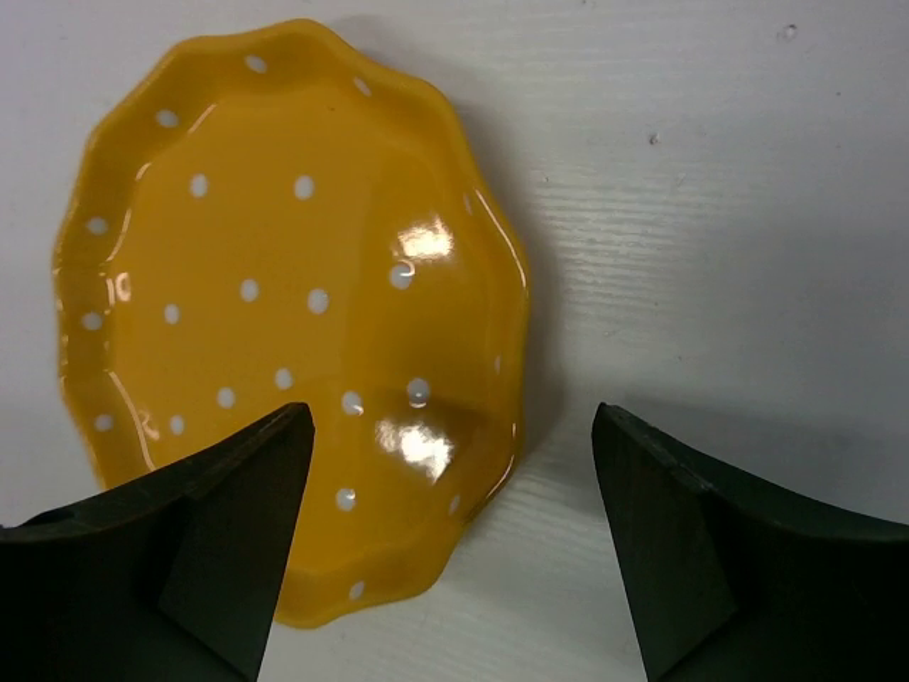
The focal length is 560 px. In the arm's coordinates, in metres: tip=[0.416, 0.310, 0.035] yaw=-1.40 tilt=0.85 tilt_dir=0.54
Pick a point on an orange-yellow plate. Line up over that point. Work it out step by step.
Orange-yellow plate: at (286, 233)
Where the gripper would land: (476, 403)
Error right in the picture ≈ -0.067 m
Error up in the picture ≈ 0.053 m
Picture right, in the arm's axes = (cos(yaw), sin(yaw)) = (cos(-1.40), sin(-1.40)) = (0.170, -0.985)
Picture up, in the arm's axes = (-sin(yaw), cos(yaw)) = (0.985, 0.170)
Move = error right × picture right + error up × picture up = -0.067 × (0.170, -0.985) + 0.053 × (0.985, 0.170) = (0.041, 0.075) m
New position = tip + move = (0.416, 0.310) + (0.041, 0.075) = (0.457, 0.385) m
Distance to move = √(0.041² + 0.075²) = 0.085 m
Lined up before moving (within 0.02 m)? 0.085 ≥ 0.02, so no
